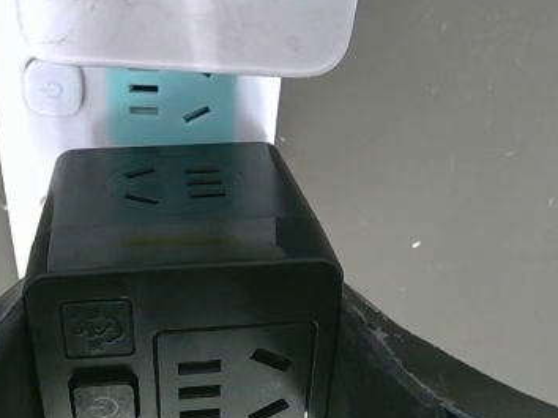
In this image, the depth of point x=218, y=401 is roughly 12.3 centimetres.
The camera's distance to point x=232, y=251 comes out to 11.4 centimetres.
The 3D distance between point x=232, y=251 and point x=363, y=205 comes to 11.4 centimetres.
Point x=363, y=205 is at a depth of 22.1 centimetres.
The depth at point x=100, y=410 is 11.8 centimetres.
A string stretched from point x=218, y=401 to point x=390, y=278 would measure 12.9 centimetres.
In this photo, of point x=527, y=390 and point x=390, y=278, the one closer to the camera is point x=390, y=278.
